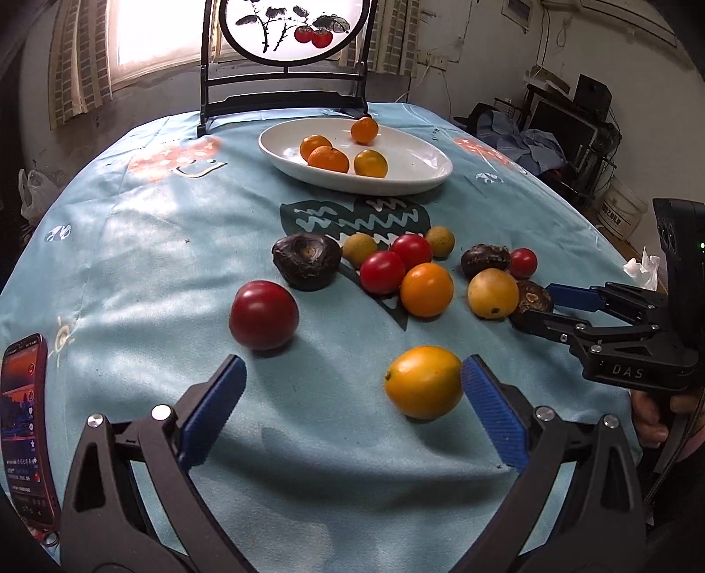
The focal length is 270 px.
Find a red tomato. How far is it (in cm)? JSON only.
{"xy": [263, 315], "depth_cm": 13.1}
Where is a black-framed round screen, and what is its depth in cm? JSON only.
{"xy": [287, 53], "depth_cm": 39.7}
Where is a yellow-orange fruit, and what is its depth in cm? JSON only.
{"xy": [423, 381], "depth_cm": 11.4}
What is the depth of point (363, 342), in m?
0.161
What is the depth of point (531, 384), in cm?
14.7
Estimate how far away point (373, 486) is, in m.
0.100
